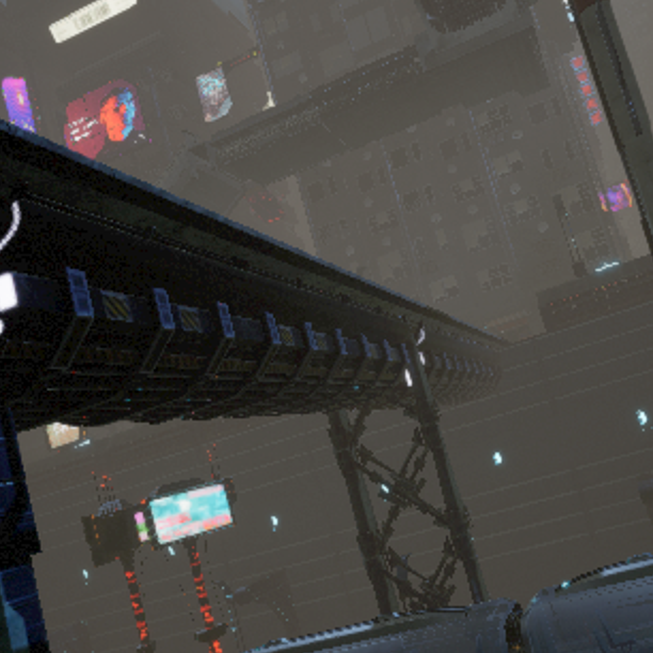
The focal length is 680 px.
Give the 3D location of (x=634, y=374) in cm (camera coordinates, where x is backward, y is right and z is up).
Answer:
(-2753, 1333, -208)

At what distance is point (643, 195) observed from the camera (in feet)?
53.1

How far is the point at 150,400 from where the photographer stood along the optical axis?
1031cm

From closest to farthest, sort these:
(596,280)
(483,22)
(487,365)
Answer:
1. (487,365)
2. (596,280)
3. (483,22)

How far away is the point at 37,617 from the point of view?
613cm

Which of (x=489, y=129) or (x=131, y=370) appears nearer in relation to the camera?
(x=131, y=370)

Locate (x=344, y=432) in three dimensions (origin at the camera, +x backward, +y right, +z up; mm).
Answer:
(-18950, 611, -2960)

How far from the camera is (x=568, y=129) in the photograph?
4082cm

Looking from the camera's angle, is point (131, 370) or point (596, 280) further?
point (596, 280)

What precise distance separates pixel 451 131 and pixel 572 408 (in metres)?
22.6

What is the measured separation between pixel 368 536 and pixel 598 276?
17.6 m

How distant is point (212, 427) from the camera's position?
36.7 m

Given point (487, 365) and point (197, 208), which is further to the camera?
point (487, 365)

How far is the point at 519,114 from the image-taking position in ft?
138

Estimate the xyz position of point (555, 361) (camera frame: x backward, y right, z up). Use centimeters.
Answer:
(-2897, 1025, -159)

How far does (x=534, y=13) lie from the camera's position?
4211 centimetres

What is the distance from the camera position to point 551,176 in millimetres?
40631

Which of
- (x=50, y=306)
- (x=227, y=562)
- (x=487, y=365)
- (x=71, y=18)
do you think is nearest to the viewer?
(x=50, y=306)

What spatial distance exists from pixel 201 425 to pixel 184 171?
13.8 meters

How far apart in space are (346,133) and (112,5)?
1061 inches

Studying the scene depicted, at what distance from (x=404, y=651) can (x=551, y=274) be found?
88.0ft

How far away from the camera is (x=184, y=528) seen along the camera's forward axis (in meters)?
21.6

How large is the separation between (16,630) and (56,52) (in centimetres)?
5929
